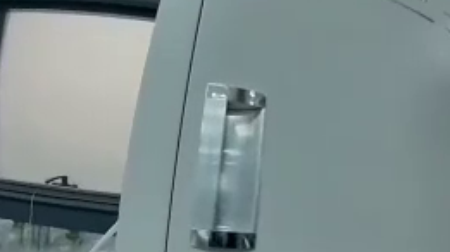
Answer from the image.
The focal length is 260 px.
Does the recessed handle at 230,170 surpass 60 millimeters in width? no
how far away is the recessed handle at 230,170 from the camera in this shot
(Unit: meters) 0.167 meters
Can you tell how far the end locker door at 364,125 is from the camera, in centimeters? 19.9 centimeters
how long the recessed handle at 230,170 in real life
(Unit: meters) 0.110 meters
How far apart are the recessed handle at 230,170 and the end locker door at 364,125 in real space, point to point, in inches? 4.6 inches
